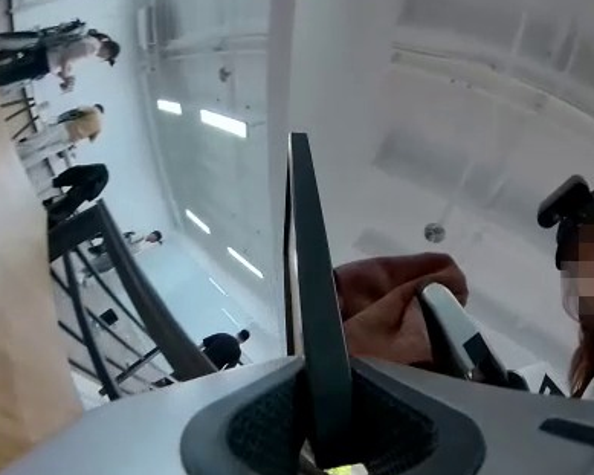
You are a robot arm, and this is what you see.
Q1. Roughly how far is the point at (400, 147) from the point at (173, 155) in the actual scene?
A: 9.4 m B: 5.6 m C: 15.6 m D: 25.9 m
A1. B: 5.6 m

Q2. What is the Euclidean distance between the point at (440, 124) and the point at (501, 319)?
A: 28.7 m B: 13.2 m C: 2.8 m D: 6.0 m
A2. C: 2.8 m

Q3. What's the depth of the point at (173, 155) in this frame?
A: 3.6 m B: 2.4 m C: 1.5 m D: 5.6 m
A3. D: 5.6 m

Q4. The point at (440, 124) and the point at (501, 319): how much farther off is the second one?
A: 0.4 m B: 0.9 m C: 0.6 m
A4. A: 0.4 m

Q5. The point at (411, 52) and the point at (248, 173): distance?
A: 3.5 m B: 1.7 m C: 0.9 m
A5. A: 3.5 m

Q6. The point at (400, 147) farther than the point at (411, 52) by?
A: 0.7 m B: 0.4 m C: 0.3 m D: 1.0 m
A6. A: 0.7 m

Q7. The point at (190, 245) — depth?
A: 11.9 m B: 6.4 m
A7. B: 6.4 m

